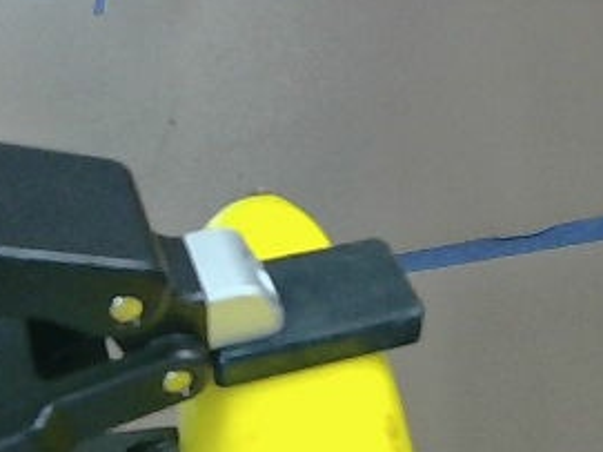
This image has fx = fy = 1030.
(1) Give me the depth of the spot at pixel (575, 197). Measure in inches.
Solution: around 17 inches
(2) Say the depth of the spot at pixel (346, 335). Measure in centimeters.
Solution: around 18 centimeters
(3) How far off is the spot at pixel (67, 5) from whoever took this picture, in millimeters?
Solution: around 704 millimeters
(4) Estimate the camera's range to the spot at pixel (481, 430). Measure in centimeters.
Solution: around 42 centimeters
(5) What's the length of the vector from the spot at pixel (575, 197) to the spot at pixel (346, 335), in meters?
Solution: around 0.27 meters
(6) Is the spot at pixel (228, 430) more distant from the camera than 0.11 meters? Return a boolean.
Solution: true
